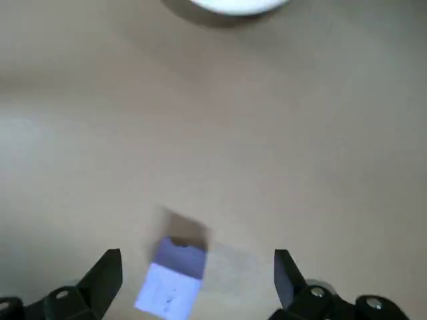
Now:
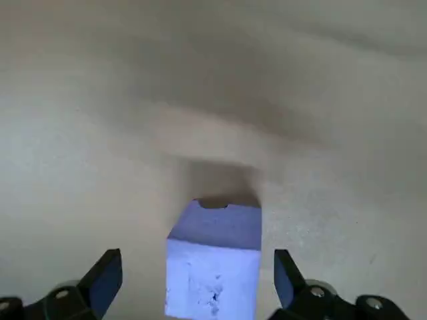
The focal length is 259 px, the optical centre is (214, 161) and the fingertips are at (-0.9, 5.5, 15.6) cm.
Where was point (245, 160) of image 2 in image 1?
[201, 219]
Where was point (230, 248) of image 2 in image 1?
[184, 274]
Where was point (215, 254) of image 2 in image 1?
[175, 276]
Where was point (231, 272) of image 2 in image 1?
[181, 289]
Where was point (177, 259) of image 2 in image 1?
[153, 275]
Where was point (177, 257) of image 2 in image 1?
[153, 274]
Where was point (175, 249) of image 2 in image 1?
[153, 269]
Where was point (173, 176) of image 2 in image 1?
[157, 219]
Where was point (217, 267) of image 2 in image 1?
[174, 284]
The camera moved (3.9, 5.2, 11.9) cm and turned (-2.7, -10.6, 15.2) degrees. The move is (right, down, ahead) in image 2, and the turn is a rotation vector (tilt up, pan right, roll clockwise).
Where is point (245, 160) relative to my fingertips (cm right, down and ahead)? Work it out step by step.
In image 1: (201, 219)
Lens distortion: small
Without the rotation = (201, 219) rotated by (2.7, 10.6, -15.2) degrees = (263, 202)
Parallax in y = 202 - 160 = 42 px
Pixels from centre = 202 - 161 = 41 px
Depth = (focal length * move down - pixels from centre * move ahead) / parallax = (259 * 5.2 - 41 * 11.9) / 42 = (1346.8 - 487.9) / 42 = 858.9 / 42 = 20.4 cm
Right of the camera = (x - centre x) * depth / focal length = (245 - 214) * 20.4 / 259 = 2.4 cm
Down from the camera = (y - centre y) * depth / focal length = (160 - 161) * 20.4 / 259 = -0.1 cm
From the fingertips = (right, down, depth) - fingertips = (2.4, -0.1, 20.4) - (-0.9, 5.5, 15.6) = (3.3, -5.6, 4.8) cm
Would the fingertips close on that exact spot? no
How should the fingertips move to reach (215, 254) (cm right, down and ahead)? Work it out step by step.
In image 1: (175, 276)
Lens distortion: small
Without the rotation = (175, 276) rotated by (2.7, 10.6, -15.2) degrees = (252, 262)
Parallax in x = 252 - 215 = 37 px
Pixels from centre = 252 - 214 = 38 px
Depth = (focal length * move right - pixels from centre * move ahead) / parallax = (259 * 3.9 - 38 * 11.9) / 37 = (1010.1 - 452.2) / 37 = 557.9 / 37 = 15.1 cm
Right of the camera = (x - centre x) * depth / focal length = (215 - 214) * 15.1 / 259 = 0.1 cm
Down from the camera = (y - centre y) * depth / focal length = (254 - 161) * 15.1 / 259 = 5.4 cm
From the fingertips = (right, down, depth) - fingertips = (0.1, 5.4, 15.1) - (-0.9, 5.5, 15.6) = (1.0, -0.1, -0.5) cm
Would the fingertips close on that exact spot? yes
